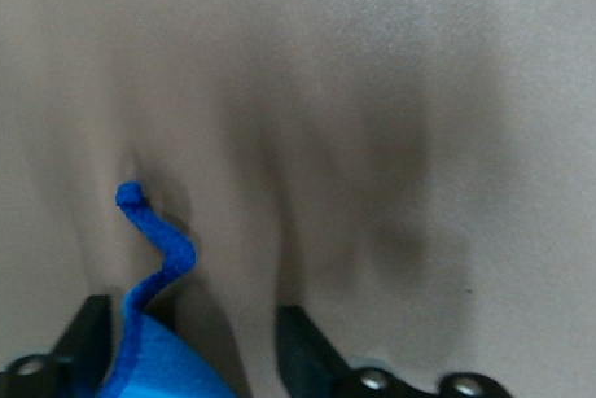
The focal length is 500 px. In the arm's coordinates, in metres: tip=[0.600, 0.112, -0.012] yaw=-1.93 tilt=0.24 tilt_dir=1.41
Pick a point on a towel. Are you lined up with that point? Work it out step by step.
Towel: pixel (165, 386)
Spot straight below the gripper: (199, 323)
Gap right in the picture ~ -0.001 m
Gap up in the picture ~ -0.001 m
Picture right, in the arm's axes = (cos(yaw), sin(yaw)) = (cos(-1.93), sin(-1.93)) = (-0.352, -0.936)
Picture up, in the arm's axes = (-sin(yaw), cos(yaw)) = (0.936, -0.352)
Move = gap right * picture right + gap up * picture up = -0.001 * (-0.352, -0.936) + (-0.001) * (0.936, -0.352) = (-0.001, 0.001) m
New position = tip + move = (0.600, 0.112) + (-0.001, 0.001) = (0.599, 0.113) m
Distance to move = sqrt((-0.001)**2 + 0.001**2) = 0.001 m
Lined up (within 0.02 m)? 0.001 < 0.02, so yes
